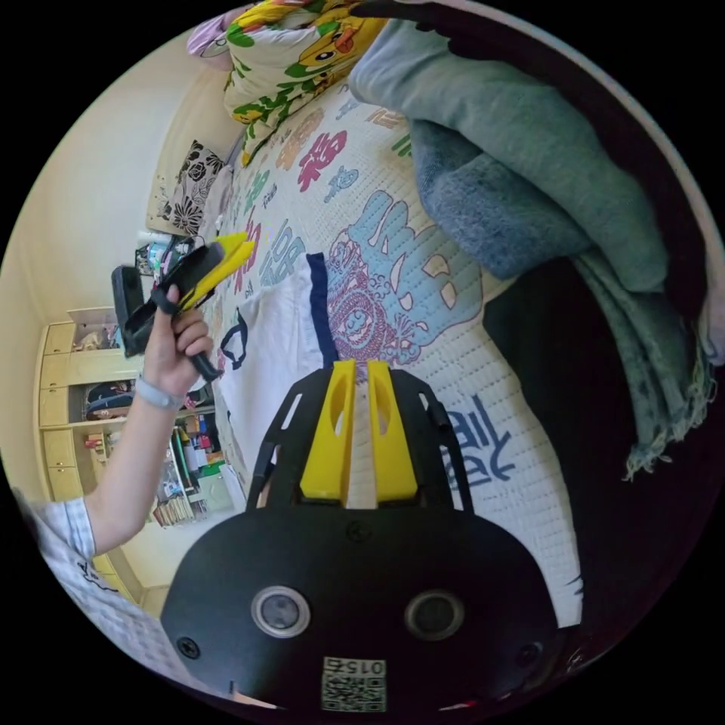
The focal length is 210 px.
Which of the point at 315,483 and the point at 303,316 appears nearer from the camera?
the point at 315,483

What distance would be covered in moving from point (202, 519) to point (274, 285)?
9.538ft

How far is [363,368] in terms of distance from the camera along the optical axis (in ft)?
0.618

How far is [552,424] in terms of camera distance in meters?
0.085

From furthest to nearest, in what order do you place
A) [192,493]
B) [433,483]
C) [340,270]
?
[192,493]
[340,270]
[433,483]

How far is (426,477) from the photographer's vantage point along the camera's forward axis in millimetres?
62

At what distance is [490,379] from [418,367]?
0.053m

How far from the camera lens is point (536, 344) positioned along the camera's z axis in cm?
8.6

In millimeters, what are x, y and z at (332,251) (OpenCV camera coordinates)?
(-35, -127, 209)

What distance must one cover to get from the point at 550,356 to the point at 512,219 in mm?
67

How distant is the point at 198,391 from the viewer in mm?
1286

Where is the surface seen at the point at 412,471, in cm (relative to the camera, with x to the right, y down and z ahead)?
(1.6, 3.4, 6.4)

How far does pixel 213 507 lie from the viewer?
5.350 ft

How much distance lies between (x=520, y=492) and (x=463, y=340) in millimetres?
114

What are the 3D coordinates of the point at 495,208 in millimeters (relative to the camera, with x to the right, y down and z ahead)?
(60, -73, 70)

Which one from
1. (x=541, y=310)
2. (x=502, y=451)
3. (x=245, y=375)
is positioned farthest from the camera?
(x=245, y=375)

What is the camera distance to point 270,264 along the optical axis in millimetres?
312

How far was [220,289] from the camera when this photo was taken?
62.5 cm

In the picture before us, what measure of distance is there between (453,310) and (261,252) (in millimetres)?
376

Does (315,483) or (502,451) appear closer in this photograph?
(315,483)

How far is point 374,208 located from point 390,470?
0.695 ft

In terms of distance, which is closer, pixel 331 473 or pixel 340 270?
pixel 331 473

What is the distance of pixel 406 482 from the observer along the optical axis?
6.1 centimetres
